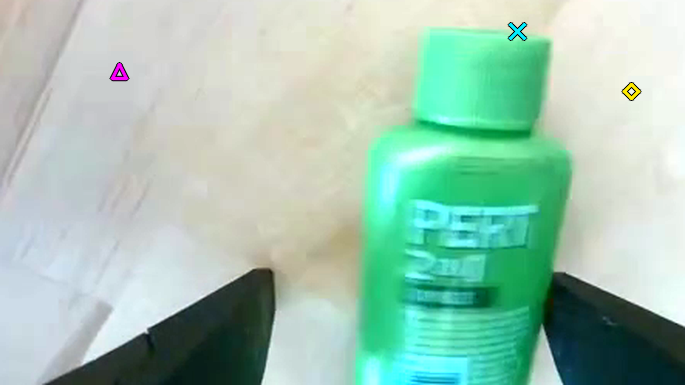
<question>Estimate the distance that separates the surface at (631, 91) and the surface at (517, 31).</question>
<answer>1.4 in.</answer>
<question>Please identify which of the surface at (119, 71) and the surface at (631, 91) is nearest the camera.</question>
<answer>The surface at (119, 71).</answer>
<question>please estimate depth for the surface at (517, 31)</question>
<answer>4.1 in.</answer>
